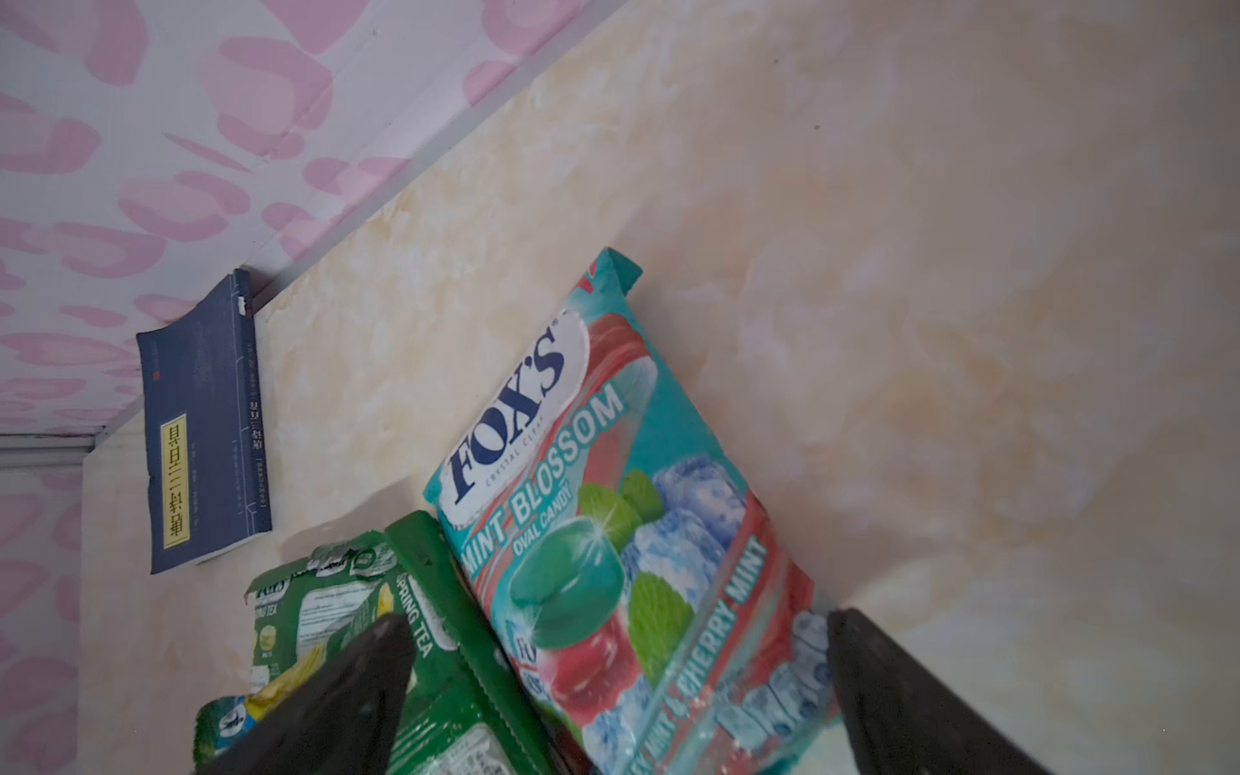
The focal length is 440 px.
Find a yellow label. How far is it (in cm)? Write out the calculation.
Location: (174, 442)
Opposite edges: (173, 419), (177, 544)
Span in the image = √((177 − 173)² + (544 − 419)²) = 125 px
True span ≈ 9.1 cm
Distance from the camera = focal length × true span / span in the image = 440 × 9.1 / 125 = 32.0 cm
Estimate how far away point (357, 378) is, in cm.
25.3
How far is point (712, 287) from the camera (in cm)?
15.3
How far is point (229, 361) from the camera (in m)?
0.32
